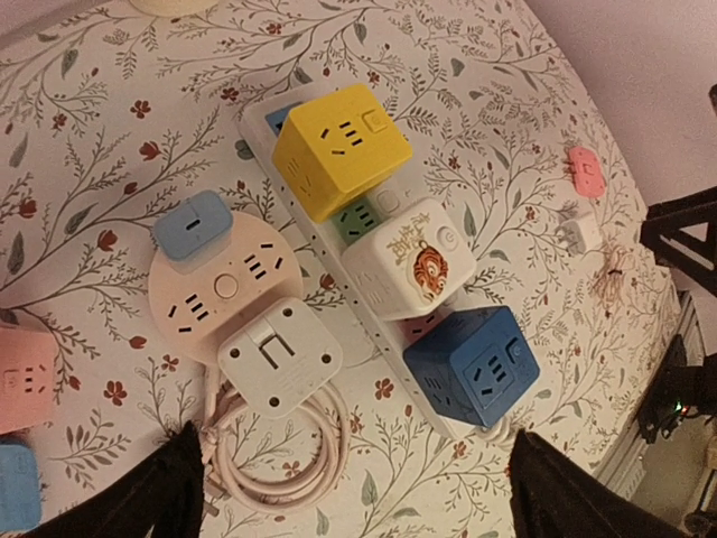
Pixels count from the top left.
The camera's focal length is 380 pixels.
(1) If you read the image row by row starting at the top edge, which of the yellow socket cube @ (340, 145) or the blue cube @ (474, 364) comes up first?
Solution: The yellow socket cube
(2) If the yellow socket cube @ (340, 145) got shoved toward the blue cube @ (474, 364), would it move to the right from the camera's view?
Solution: Yes
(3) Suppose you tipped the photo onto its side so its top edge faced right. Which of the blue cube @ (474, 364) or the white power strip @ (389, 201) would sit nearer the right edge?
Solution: The white power strip
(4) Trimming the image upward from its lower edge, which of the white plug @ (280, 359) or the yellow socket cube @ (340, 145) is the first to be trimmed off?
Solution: The white plug
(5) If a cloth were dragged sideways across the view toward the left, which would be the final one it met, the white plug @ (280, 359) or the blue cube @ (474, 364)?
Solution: The white plug
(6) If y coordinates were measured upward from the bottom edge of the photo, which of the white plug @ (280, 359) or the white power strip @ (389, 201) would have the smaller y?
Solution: The white plug
